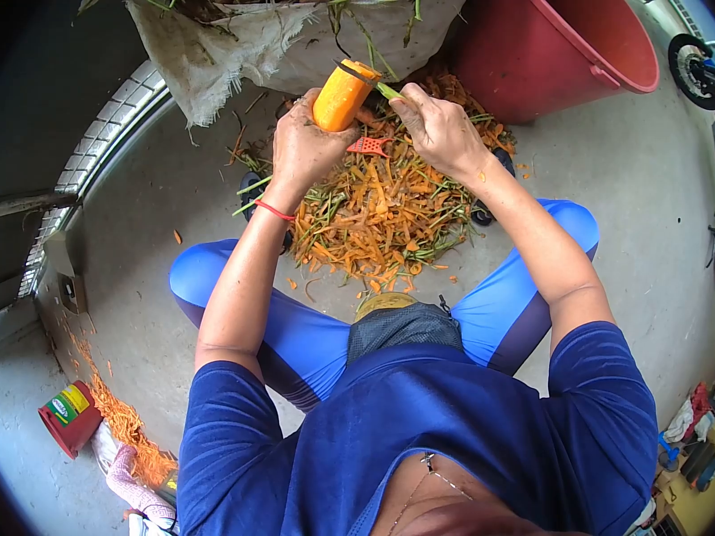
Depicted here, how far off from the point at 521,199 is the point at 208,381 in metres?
0.383

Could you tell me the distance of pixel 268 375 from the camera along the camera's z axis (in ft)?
1.314

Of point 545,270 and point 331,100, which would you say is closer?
point 331,100

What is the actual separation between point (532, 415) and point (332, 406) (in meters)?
0.186

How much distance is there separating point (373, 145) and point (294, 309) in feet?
1.522

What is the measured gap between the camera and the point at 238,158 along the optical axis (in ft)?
2.473

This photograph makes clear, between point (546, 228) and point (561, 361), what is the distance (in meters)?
0.151

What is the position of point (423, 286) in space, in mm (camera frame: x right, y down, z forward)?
(206, 59, 843)

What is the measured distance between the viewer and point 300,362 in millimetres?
402

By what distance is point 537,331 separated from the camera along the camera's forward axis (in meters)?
0.372

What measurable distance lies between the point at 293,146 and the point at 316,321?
0.280 m

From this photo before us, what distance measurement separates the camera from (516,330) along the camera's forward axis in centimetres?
37.1

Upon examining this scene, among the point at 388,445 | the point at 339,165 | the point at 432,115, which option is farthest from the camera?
the point at 339,165

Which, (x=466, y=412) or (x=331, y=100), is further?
(x=331, y=100)

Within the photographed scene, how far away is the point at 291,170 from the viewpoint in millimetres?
276

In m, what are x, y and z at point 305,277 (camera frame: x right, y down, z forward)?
(-0.163, 0.030, 0.849)

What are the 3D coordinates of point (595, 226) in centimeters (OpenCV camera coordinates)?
(36.1, -6.5, 29.8)

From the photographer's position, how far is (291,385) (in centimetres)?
40.1

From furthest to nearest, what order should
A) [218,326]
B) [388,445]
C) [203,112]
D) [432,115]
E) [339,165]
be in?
[339,165] > [203,112] > [218,326] > [432,115] > [388,445]

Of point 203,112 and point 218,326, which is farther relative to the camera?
point 203,112

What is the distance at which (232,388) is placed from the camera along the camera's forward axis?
22.1cm

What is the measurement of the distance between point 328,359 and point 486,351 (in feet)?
0.863

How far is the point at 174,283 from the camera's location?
0.327 metres
